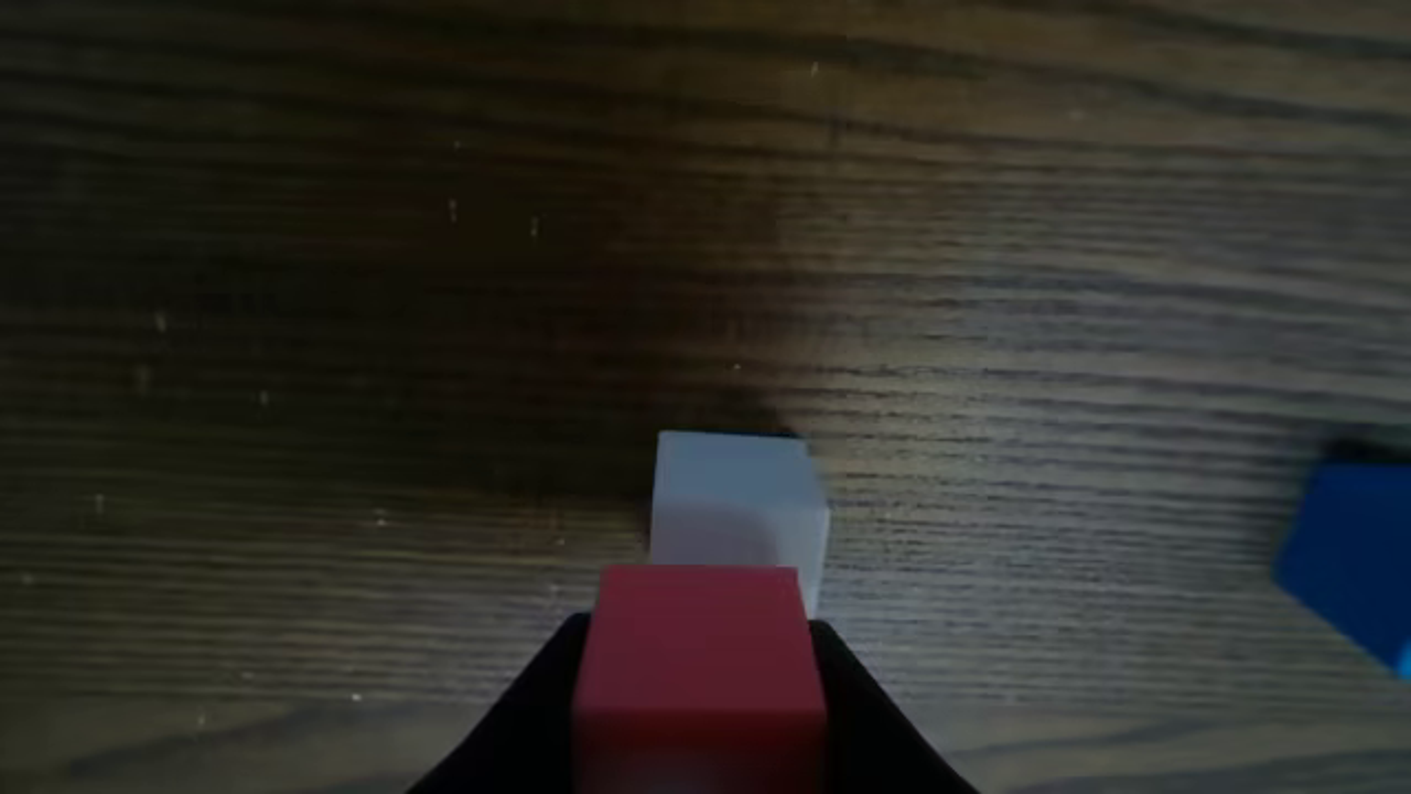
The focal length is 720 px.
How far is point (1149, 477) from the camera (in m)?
0.13
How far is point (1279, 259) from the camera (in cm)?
11.8
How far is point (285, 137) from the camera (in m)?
0.11
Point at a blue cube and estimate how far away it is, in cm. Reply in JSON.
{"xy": [1345, 561], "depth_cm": 12.2}
